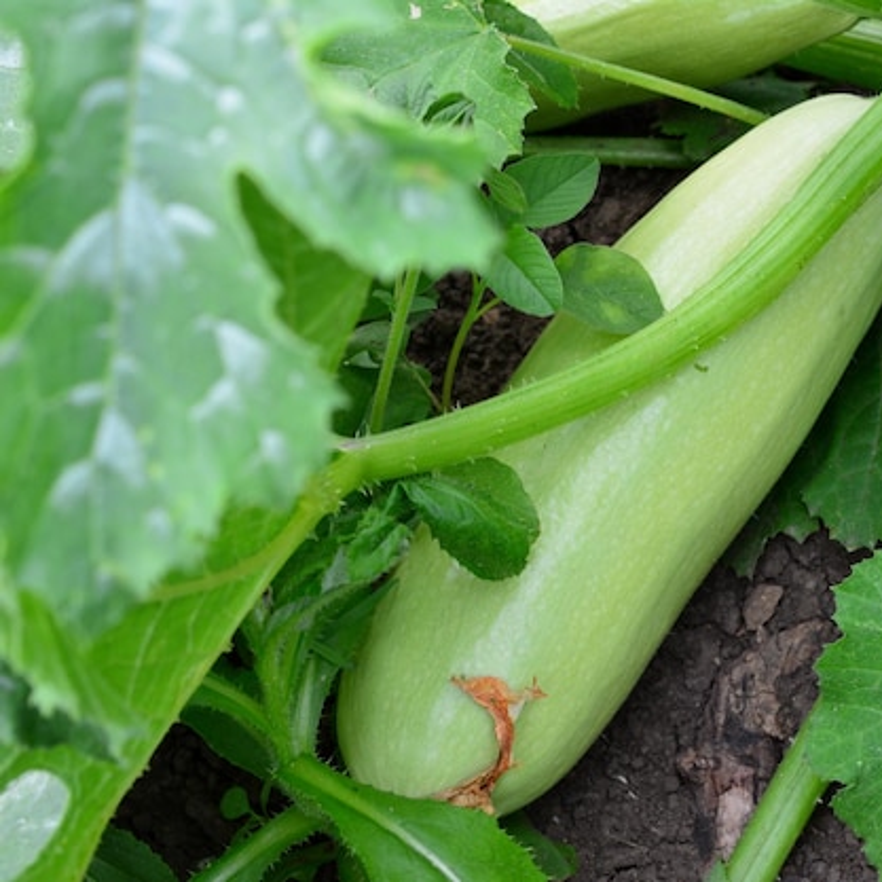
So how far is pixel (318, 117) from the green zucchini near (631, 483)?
234 mm.
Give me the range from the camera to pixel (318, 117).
499 mm.
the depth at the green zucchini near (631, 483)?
712 mm.
